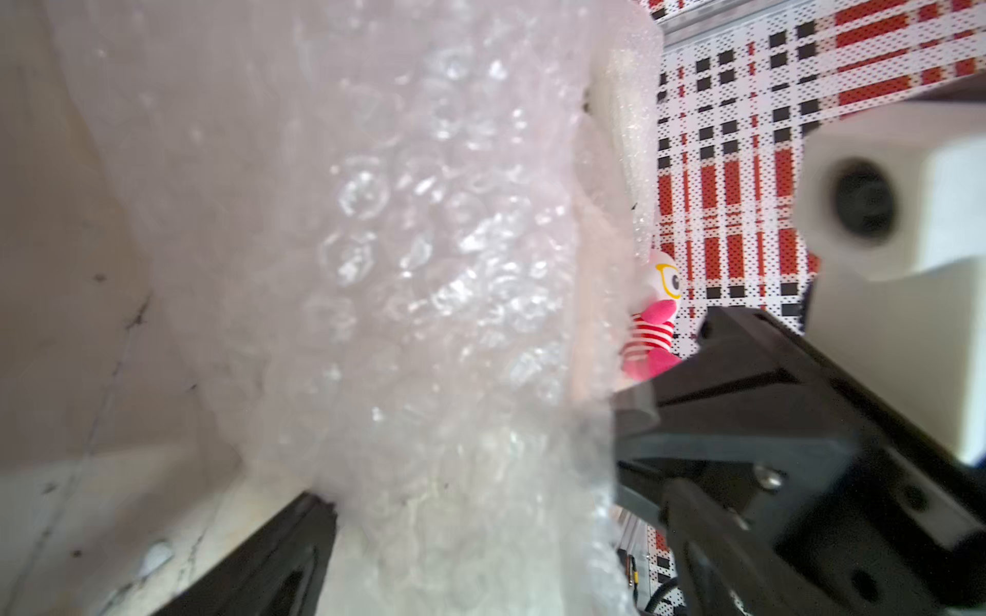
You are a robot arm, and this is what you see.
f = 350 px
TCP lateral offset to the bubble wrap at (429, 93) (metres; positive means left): +0.01
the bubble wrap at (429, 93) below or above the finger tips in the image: above
